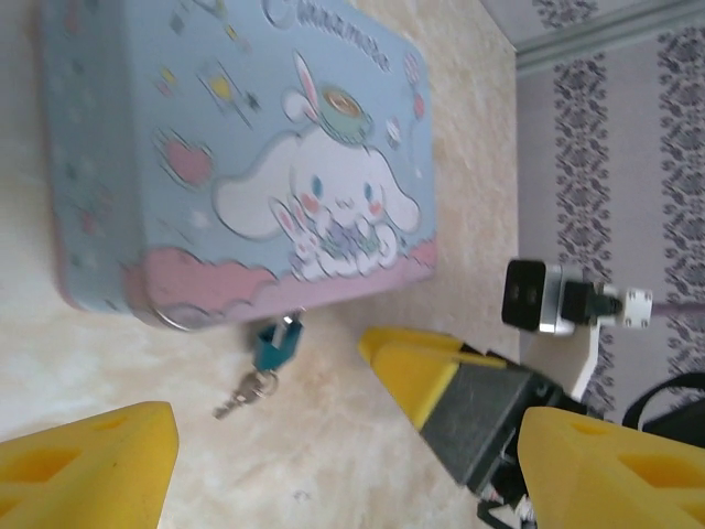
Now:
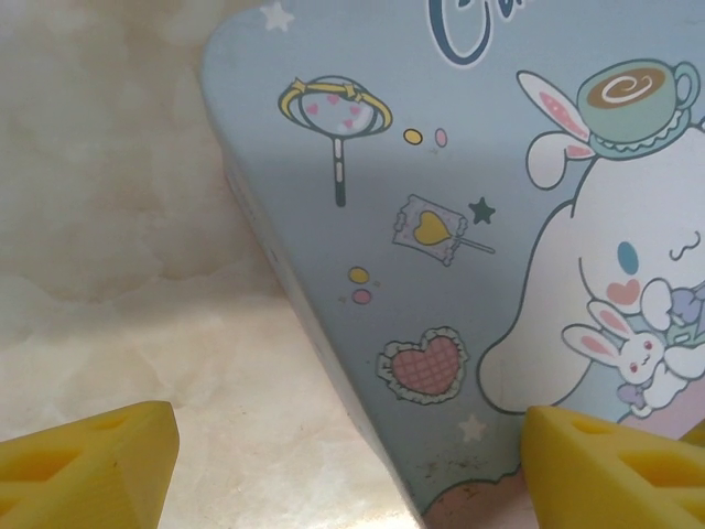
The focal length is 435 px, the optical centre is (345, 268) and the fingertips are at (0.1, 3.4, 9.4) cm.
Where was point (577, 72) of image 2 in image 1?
[322, 76]
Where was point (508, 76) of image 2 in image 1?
[289, 48]
